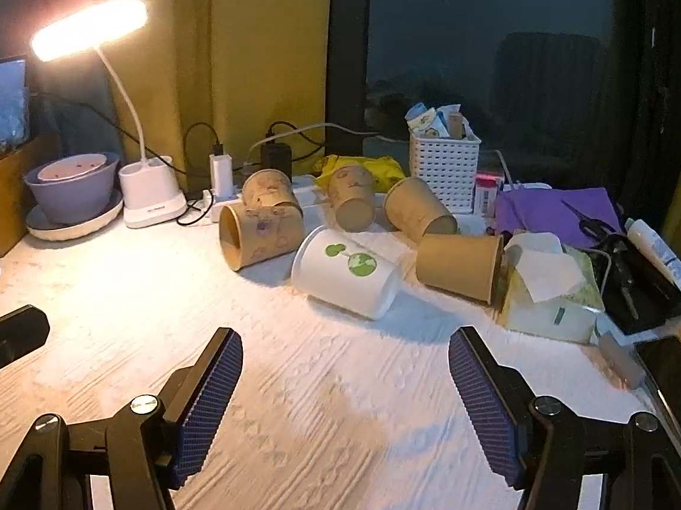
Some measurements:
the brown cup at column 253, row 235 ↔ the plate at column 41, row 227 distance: 36.2 cm
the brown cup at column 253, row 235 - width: 5.7 cm
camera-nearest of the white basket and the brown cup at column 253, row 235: the brown cup
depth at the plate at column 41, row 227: 41.1 cm
